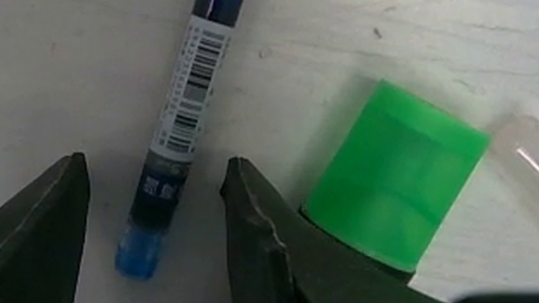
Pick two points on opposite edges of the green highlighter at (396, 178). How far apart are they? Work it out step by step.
Physical size: about 2.4 cm
Edges: (342, 146), (448, 208)
Size in the image = sqrt((448 - 342)^2 + (208 - 146)^2) = 123 px
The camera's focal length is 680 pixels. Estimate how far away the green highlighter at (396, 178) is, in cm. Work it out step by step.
Depth = focal length * physical size / size in the image = 680 * 2.4 / 123 = 13.3 cm
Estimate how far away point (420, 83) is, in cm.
14.6
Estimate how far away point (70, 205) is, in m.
0.128
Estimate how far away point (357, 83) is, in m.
0.147
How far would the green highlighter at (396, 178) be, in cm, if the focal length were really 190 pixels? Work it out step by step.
Depth = focal length * physical size / size in the image = 190 * 2.4 / 123 = 3.7 cm
